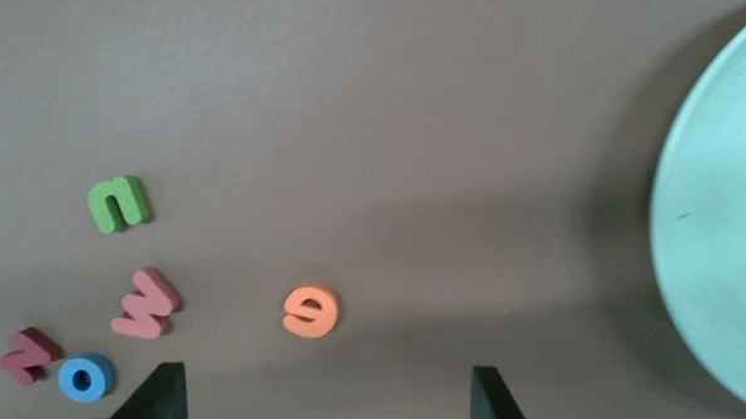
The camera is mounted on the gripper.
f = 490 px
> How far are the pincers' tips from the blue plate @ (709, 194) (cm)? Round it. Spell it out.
eighteen centimetres
